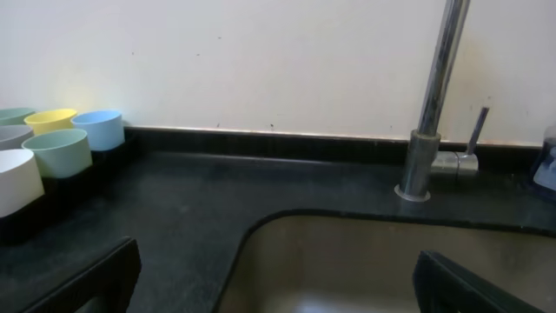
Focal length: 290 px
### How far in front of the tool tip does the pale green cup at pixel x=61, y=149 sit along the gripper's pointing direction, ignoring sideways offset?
26.4 cm.

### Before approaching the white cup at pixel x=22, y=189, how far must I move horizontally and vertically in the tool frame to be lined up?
Left 30.5 cm and down 11.4 cm.

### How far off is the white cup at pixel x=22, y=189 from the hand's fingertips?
38.3 cm.

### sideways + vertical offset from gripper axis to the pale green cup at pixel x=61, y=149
Left 29.4 cm and down 9.1 cm.

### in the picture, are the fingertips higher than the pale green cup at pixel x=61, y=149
No.

